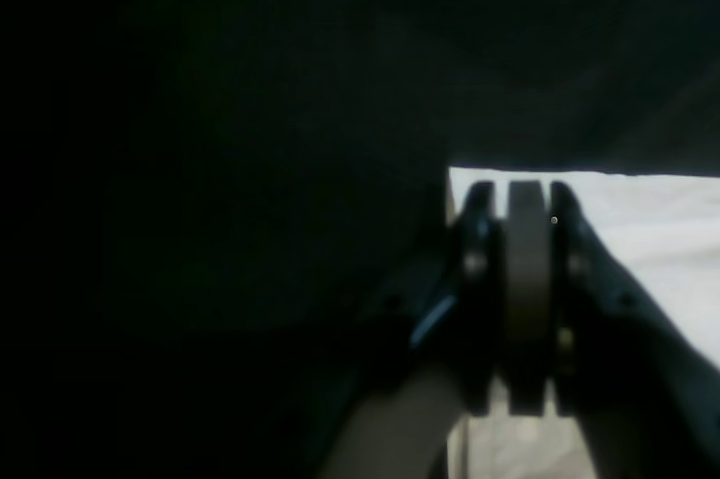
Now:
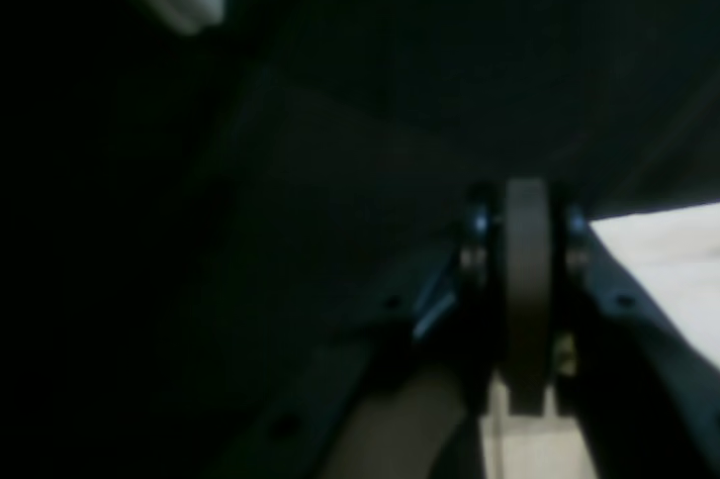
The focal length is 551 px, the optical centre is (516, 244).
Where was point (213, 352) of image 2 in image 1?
[105, 269]
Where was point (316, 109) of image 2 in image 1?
out of view
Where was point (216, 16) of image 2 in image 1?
out of view
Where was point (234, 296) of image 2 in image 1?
[137, 201]
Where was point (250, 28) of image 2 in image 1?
out of view
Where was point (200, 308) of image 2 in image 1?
[88, 212]
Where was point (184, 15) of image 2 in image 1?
out of view
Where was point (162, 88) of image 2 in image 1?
out of view
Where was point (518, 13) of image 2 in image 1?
out of view
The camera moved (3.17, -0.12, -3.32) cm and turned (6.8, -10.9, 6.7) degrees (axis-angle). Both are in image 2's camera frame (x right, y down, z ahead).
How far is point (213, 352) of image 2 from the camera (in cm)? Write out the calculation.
Same point in image 1: (105, 269)
Lens distortion: small
Corrected for the turn = (105, 269) rotated by (-6.8, 10.9, -6.7) degrees = (253, 367)
Disparity in x = 253 − 213 = 40 px
Pixels from centre = 253 − 516 = -263 px
Depth = (focal length × move right − pixels from centre × move ahead) ÷ disparity = (551 × 3.17 − (-263) × (-3.32)) ÷ 40 = (1746.67 − 873.16) ÷ 40 = 873.51 ÷ 40 = 21.8 cm
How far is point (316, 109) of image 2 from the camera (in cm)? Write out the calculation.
Same point in image 1: out of view, so can't triangulate
Depth ≈ 24.2 cm
